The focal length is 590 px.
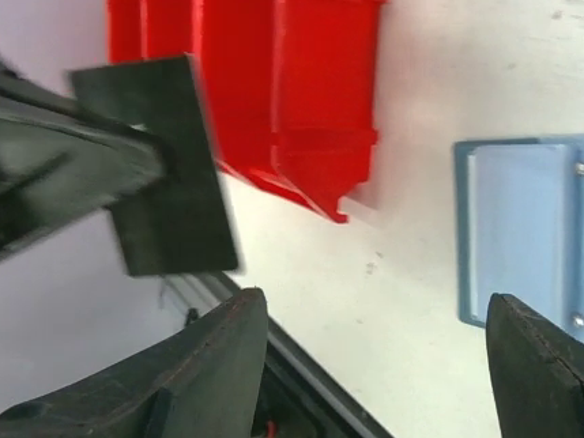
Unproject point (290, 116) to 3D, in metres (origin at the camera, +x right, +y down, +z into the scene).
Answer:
(0.001, -0.060, 0.350)

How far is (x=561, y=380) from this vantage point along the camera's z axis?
0.08m

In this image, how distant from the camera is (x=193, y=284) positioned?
728 millimetres

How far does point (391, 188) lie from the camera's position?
38.5 cm

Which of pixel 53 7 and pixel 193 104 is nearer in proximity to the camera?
pixel 193 104

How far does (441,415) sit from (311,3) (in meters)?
0.26

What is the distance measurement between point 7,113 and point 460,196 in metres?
0.22

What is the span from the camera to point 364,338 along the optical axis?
0.43 meters

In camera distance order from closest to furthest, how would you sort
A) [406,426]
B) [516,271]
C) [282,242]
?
[516,271] → [406,426] → [282,242]

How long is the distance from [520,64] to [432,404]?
21.7cm

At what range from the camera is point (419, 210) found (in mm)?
361

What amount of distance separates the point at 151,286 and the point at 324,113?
1.685 ft

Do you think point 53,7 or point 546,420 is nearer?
point 546,420

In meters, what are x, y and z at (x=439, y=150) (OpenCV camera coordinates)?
(0.087, -0.041, 0.342)

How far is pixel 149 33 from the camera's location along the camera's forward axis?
53.0 cm

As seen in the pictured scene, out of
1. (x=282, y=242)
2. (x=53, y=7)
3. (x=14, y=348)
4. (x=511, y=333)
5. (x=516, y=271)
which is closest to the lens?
(x=511, y=333)

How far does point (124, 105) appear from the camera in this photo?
23.4 cm

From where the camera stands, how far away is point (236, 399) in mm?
119

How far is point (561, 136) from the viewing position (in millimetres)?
267

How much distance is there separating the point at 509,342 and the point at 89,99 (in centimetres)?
18.6

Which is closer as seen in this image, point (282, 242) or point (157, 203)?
point (157, 203)

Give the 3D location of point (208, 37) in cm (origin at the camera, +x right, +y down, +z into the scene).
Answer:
(-5.6, -12.8, 43.2)
